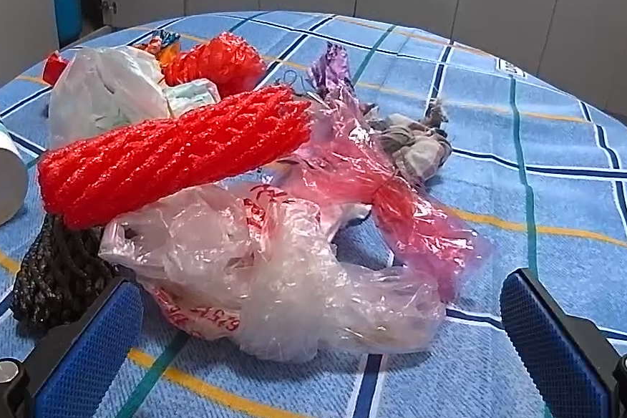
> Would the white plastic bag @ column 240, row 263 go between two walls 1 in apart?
no
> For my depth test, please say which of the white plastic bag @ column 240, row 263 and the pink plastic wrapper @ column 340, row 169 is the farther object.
The pink plastic wrapper is more distant.
